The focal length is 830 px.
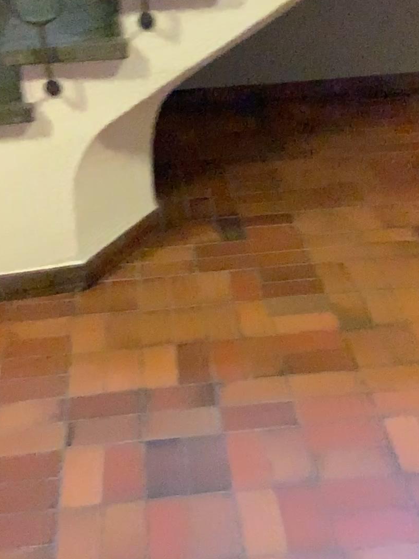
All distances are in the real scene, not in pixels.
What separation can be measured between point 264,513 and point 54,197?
1233mm

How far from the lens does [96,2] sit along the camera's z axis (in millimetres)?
2385

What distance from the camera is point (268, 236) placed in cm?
302

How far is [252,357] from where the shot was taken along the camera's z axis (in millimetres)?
2395

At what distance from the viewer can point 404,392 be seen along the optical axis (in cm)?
223

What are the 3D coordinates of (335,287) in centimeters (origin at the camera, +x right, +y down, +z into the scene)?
(41, 3, 270)

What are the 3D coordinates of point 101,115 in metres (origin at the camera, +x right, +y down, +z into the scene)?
(-0.33, -0.50, 2.51)

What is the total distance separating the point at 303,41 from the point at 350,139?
0.69m

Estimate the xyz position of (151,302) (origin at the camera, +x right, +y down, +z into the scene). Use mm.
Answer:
(-187, 75, 2670)

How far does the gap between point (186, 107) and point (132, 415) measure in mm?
2361

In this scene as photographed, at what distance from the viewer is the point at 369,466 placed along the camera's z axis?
1990mm

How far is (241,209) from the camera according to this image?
323 centimetres

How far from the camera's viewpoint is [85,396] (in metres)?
2.27

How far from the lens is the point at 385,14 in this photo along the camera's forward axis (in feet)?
13.7

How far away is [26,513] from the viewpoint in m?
1.91
